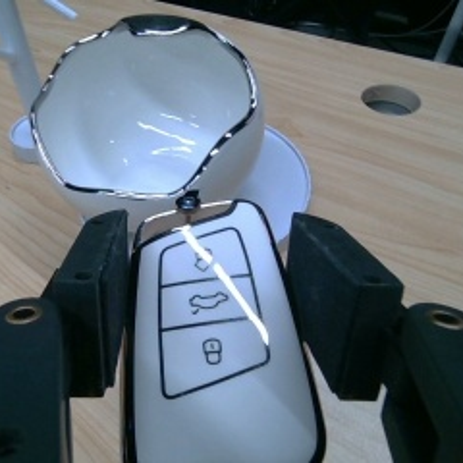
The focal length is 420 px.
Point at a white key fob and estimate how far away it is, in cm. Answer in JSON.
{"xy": [222, 406], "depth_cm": 8.1}
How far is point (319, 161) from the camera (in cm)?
32.8
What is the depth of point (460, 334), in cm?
6.4
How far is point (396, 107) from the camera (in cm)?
39.1
